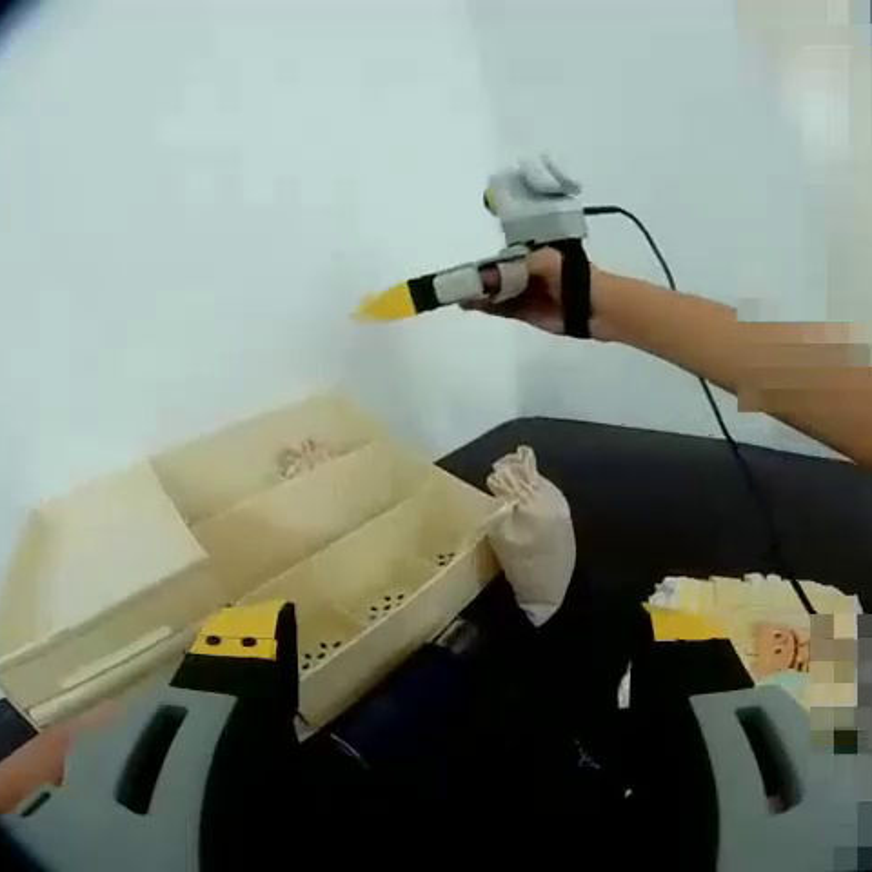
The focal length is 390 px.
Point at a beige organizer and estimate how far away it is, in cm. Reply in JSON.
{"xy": [367, 536], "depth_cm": 28.4}
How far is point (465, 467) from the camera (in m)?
0.531
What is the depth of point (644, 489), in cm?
40.6
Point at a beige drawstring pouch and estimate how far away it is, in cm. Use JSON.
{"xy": [533, 540], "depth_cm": 24.9}
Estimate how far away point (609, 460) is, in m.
0.490
